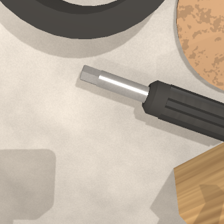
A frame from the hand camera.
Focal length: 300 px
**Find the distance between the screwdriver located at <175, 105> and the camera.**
I'd estimate 158 mm.

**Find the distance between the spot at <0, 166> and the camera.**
I'd estimate 219 mm.

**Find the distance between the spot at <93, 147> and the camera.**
I'd estimate 202 mm.

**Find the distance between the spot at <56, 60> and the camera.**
I'd estimate 175 mm.

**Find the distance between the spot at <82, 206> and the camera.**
I'd estimate 229 mm.

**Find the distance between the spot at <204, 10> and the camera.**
I'd estimate 150 mm.

